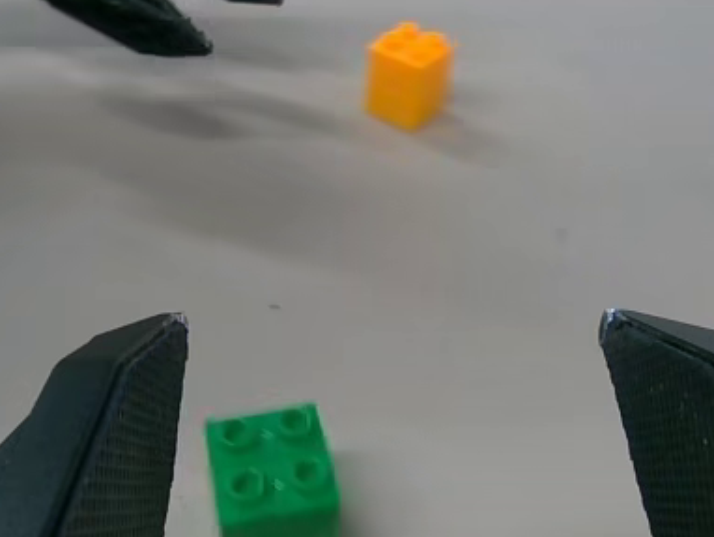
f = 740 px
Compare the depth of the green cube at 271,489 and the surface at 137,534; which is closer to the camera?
surface at 137,534
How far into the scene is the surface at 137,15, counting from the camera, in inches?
12.2
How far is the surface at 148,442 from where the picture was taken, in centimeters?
8.2
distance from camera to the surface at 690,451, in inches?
3.2
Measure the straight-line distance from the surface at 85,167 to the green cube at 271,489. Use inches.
7.9
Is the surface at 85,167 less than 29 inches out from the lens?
yep
